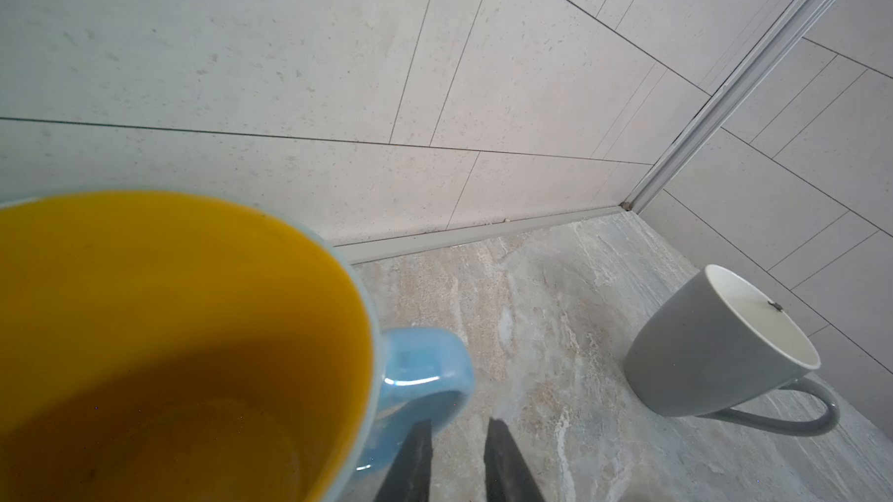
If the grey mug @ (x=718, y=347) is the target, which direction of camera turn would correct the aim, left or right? Right
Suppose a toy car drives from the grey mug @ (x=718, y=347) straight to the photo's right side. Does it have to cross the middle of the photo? No
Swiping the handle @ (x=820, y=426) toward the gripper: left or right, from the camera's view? Left
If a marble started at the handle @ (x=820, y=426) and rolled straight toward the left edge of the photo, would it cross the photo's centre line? Yes
